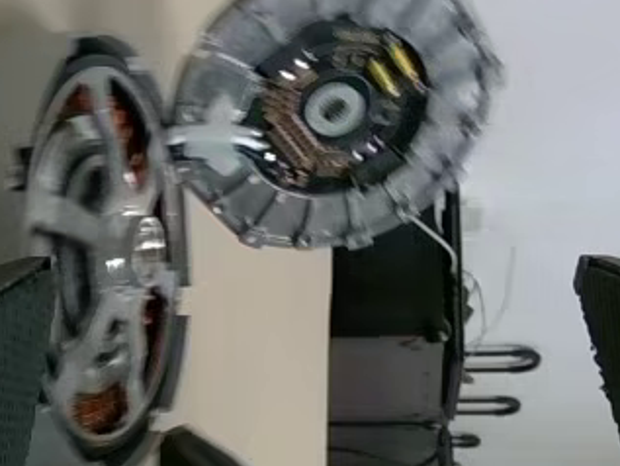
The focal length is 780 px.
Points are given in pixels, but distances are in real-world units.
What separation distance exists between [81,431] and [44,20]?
104mm

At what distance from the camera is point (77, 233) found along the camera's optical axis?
0.476ft

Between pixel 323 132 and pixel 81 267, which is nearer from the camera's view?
pixel 81 267

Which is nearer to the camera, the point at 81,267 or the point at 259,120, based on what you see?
the point at 81,267

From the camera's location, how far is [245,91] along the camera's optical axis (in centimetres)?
19.8

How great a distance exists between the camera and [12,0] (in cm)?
17.3

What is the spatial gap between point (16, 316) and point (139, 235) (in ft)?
0.29

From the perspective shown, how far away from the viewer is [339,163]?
225mm

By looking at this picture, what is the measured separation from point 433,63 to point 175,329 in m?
0.10

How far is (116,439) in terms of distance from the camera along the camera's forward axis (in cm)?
15.8

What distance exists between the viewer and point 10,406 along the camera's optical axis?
8.4cm

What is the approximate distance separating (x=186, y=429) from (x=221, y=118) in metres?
0.08

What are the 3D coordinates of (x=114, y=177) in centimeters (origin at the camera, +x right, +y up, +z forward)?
(-4.2, 1.2, 16.1)

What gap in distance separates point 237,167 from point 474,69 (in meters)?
0.07

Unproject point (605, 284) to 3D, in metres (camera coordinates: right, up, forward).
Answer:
(0.037, -0.006, 0.098)

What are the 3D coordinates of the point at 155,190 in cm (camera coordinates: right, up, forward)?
(-3.7, 1.0, 18.2)

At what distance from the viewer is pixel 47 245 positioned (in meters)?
0.14

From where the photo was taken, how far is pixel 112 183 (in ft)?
0.53

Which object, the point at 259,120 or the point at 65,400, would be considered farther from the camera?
the point at 259,120

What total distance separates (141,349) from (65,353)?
0.108ft

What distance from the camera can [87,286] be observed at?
150 millimetres
